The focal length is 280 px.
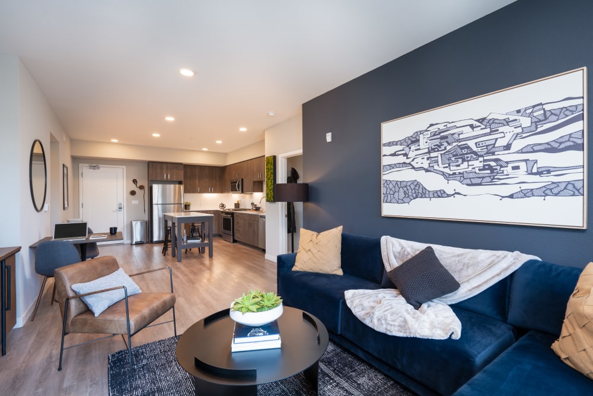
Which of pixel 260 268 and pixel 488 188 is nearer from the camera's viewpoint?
pixel 488 188

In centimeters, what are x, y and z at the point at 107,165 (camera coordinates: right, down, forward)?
(-505, -87, 747)

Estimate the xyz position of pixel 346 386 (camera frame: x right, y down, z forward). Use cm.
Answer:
(33, 124, 185)

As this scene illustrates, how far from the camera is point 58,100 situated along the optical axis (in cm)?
402

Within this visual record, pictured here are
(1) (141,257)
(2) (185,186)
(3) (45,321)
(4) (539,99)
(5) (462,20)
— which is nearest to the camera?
(4) (539,99)

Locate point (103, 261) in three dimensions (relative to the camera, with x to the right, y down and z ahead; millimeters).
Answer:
(-1683, 553, 2443)

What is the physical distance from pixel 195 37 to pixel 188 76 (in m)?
0.85

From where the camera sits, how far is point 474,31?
7.66ft

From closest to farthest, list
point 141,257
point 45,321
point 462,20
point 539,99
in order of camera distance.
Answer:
point 539,99 < point 462,20 < point 45,321 < point 141,257

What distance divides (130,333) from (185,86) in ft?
9.49

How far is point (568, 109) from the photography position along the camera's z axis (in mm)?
1847

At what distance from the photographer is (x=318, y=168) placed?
409cm

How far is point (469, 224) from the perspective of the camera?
2.38 m

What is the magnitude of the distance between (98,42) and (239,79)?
139 cm

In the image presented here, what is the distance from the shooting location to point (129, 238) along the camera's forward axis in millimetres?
7754

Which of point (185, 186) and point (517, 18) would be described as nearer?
point (517, 18)

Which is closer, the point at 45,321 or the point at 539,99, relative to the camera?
the point at 539,99

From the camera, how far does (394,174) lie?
2.95 m

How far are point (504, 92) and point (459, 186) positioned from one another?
2.55 feet

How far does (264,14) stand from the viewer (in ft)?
7.23

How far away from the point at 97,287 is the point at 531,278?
9.88 feet

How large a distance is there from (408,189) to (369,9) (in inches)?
63.6

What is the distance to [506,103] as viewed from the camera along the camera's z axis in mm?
2135
